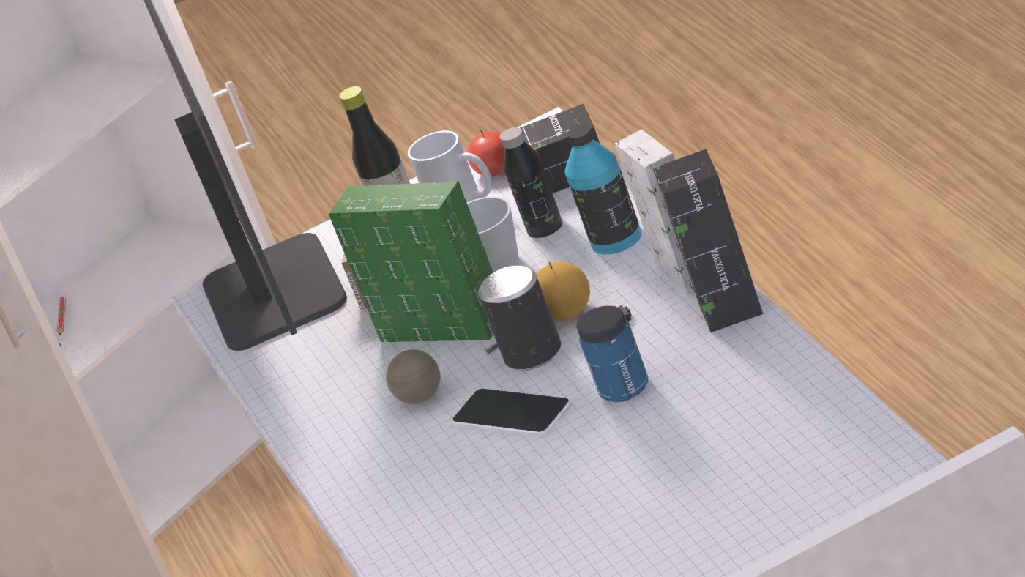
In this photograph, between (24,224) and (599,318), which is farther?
(24,224)

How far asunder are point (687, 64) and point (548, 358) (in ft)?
6.387

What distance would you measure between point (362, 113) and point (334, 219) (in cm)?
23.5

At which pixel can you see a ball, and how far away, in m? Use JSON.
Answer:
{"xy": [413, 376], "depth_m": 3.604}

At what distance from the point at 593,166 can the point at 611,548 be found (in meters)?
0.630

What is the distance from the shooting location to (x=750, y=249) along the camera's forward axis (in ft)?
16.066

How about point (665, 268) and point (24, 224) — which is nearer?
point (665, 268)

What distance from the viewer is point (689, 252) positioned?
3515 mm

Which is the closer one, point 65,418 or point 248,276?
point 248,276

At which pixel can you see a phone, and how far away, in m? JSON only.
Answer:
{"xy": [512, 412], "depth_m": 3.551}

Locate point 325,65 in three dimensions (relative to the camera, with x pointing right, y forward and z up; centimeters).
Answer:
(-37.4, 595.5, 44.6)

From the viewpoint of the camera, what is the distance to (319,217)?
5442mm

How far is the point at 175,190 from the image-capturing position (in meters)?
4.835

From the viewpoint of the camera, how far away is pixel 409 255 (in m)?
3.680

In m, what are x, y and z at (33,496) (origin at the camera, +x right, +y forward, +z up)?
(-0.722, 4.492, -0.314)

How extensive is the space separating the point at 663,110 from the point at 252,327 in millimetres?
1637

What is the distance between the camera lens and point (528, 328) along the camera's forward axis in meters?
3.597

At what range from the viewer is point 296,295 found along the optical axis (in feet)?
12.916

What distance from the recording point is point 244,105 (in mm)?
5922
